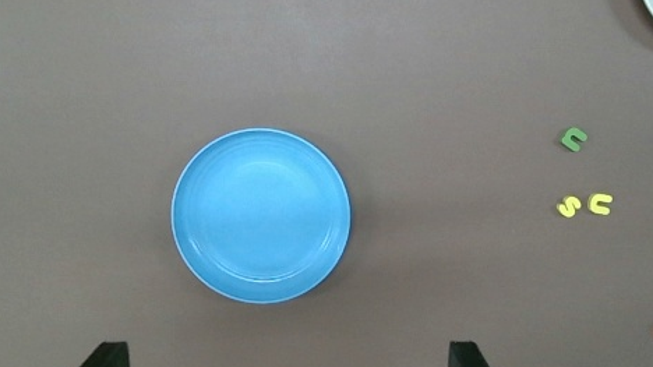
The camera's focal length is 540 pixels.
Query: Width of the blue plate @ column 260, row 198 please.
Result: 19.7 cm or so.
